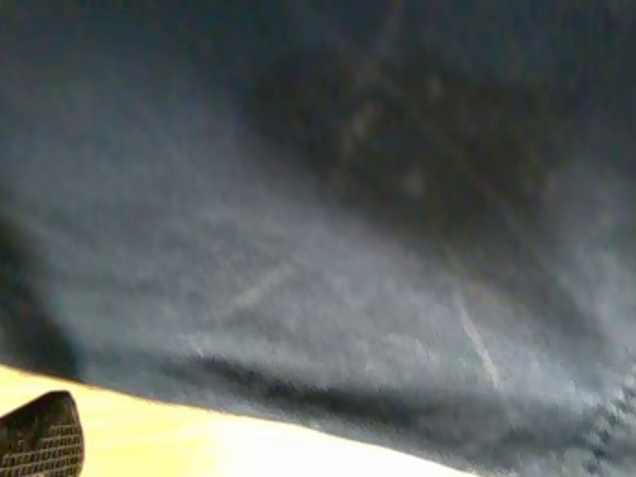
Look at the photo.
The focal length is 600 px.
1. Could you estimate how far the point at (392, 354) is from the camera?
10.3 centimeters
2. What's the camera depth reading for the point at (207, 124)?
8.1 centimeters
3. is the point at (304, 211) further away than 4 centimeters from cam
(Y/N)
Y
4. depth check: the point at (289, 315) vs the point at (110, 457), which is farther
the point at (110, 457)
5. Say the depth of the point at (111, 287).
9.7 centimeters
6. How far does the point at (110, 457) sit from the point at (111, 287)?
4.5 centimeters
